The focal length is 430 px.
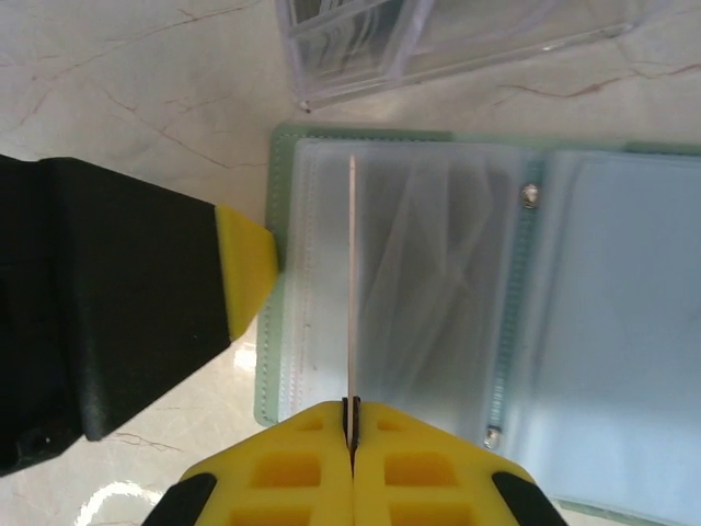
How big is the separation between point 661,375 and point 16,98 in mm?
246

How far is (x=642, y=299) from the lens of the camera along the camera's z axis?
4.56 inches

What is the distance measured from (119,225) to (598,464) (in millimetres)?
142

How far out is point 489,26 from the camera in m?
0.118

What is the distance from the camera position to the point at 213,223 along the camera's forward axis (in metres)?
0.105

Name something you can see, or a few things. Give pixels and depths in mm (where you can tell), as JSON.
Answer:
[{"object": "open card holder", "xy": [266, 373], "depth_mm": 154}, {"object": "clear sleeve", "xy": [427, 285]}]

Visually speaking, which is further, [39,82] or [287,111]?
[39,82]

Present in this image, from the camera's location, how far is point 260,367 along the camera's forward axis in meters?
0.154

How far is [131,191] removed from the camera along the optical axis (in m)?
0.090

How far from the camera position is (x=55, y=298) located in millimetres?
86

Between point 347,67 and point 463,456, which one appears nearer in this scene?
point 463,456

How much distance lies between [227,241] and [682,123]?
0.119 metres

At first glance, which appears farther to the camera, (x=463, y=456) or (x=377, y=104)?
(x=377, y=104)

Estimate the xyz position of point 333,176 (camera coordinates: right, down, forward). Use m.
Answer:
(-0.004, -0.028, 0.137)

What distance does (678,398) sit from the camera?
0.116 m

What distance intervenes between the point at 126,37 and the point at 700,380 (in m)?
0.211

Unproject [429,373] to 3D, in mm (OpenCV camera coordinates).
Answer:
(25, 32, 128)

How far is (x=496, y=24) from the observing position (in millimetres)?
118
